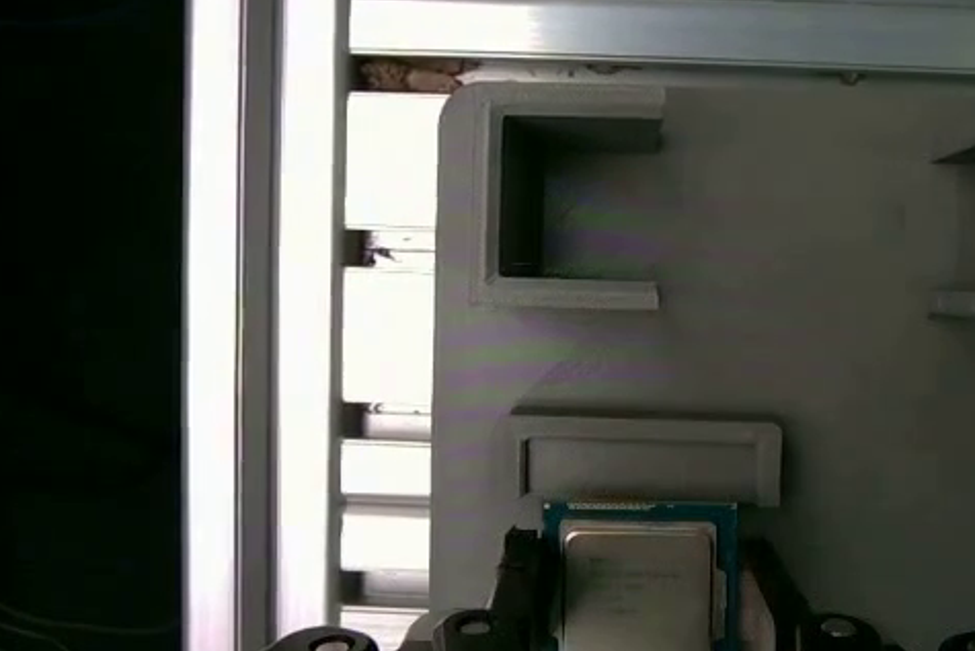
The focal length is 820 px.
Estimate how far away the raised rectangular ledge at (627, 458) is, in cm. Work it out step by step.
Real size ≈ 5.5 cm
Endpoints: (515, 456), (780, 463)
Size in the image = √((780 - 515)² + (463 - 456)²) = 265 px
Distance from the camera = focal length · real size / size in the image = 820 · 5.5 / 265 = 17.0 cm
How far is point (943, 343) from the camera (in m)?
0.18
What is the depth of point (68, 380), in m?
1.03
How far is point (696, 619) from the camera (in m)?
0.15
